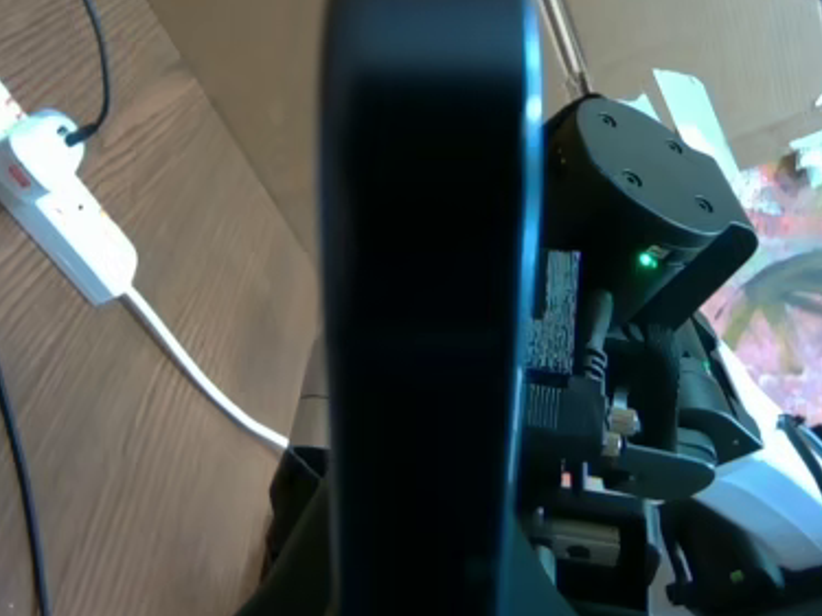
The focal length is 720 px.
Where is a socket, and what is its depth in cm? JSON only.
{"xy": [5, 141], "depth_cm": 48.3}
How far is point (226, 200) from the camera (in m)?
0.848
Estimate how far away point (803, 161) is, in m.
0.941
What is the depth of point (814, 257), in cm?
101.6
